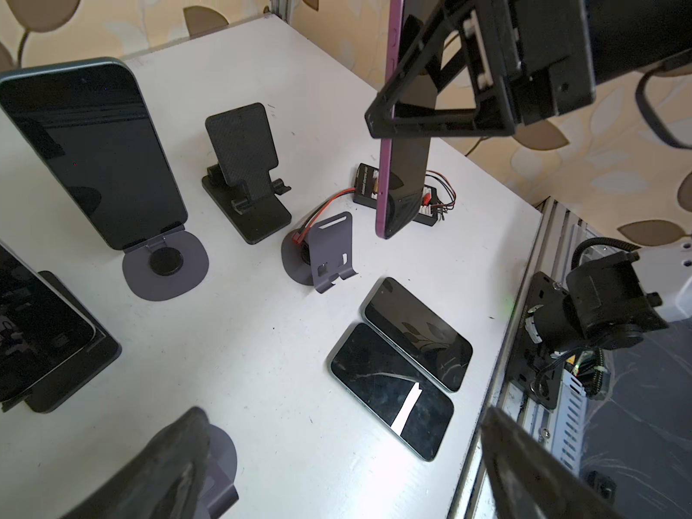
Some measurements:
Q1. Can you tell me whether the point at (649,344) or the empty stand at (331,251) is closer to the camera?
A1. The empty stand at (331,251)

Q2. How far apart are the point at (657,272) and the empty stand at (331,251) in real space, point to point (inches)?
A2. 13.0 in

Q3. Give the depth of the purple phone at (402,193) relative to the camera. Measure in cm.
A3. 21.9 cm

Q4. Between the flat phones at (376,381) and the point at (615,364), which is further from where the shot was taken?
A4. The point at (615,364)

